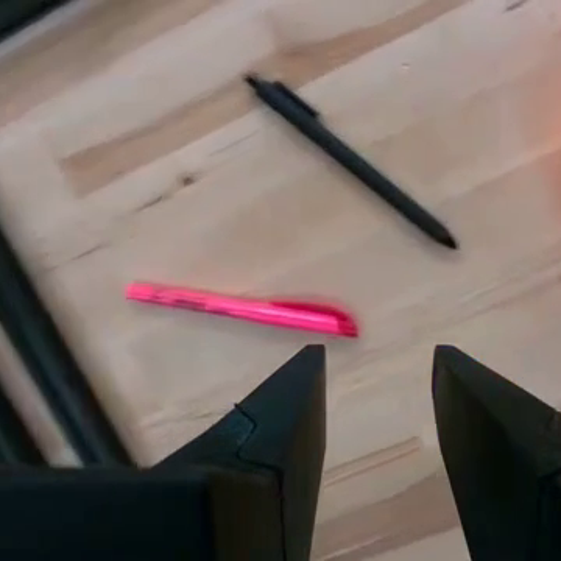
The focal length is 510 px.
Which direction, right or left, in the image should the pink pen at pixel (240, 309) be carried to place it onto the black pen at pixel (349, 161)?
right

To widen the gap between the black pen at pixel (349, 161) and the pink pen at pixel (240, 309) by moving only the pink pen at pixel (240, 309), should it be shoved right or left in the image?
left

